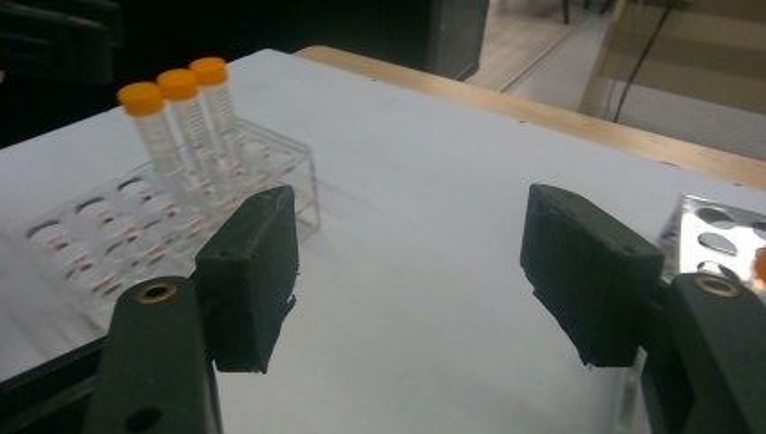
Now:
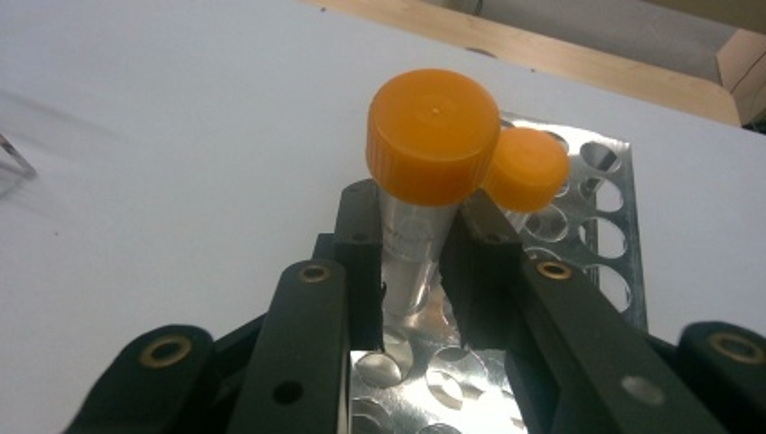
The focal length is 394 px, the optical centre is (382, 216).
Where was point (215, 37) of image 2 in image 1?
[436, 139]
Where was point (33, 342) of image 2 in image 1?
[332, 356]
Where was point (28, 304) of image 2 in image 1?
[325, 326]
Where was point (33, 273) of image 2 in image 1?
[326, 303]
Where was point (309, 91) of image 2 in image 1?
[521, 186]
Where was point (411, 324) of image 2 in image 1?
hidden
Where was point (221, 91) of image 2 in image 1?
[448, 180]
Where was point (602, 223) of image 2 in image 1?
out of view
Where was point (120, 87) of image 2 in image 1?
[370, 171]
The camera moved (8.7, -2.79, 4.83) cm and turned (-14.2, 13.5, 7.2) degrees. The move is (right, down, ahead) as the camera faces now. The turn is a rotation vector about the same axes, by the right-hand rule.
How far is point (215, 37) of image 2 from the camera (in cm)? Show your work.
Same point in image 1: (436, 139)
Lens distortion: small
Without the rotation = (436, 139) rotated by (14.2, -13.5, -7.2) degrees = (326, 29)
Shift in x = 326 - 215 = 111 px
Pixels from centre = 326 - 382 = -56 px
Depth = (focal length * move right - pixels from centre * move ahead) / shift = (394 * 8.7 - (-56) * 4.83) / 111 = (3427.8 - (-270.48)) / 111 = 3698.28 / 111 = 33.3 cm
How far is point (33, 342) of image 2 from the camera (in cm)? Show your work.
Same point in image 1: (332, 356)
Lens distortion: small
Without the rotation = (332, 356) rotated by (14.2, -13.5, -7.2) degrees = (251, 268)
Shift in x = 251 - 33 = 218 px
Pixels from centre = 251 - 382 = -131 px
Depth = (focal length * move right - pixels from centre * move ahead) / shift = (394 * 8.7 - (-131) * 4.83) / 218 = (3427.8 - (-632.73)) / 218 = 4060.53 / 218 = 18.6 cm
